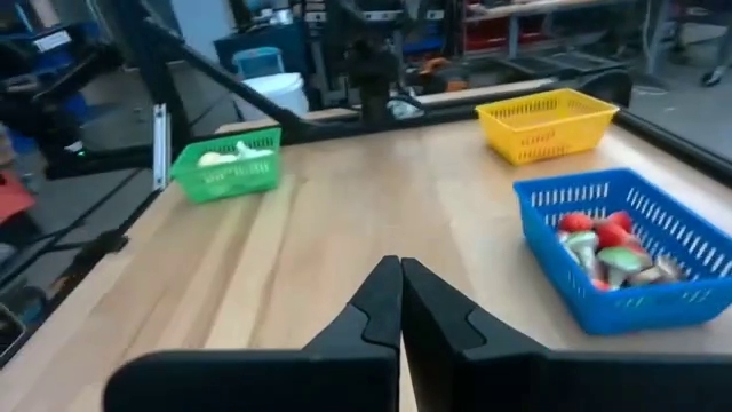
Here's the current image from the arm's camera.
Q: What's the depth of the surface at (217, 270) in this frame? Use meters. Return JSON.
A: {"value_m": 0.398}
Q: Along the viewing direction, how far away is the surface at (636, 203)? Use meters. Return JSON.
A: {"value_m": 0.335}
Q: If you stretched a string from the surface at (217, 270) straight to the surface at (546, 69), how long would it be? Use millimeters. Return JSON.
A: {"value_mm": 2169}
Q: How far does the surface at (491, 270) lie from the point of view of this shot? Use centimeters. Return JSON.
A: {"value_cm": 34.1}
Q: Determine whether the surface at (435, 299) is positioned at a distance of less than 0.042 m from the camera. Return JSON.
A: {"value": false}
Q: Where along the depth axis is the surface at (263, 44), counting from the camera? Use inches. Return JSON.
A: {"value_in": 100.8}
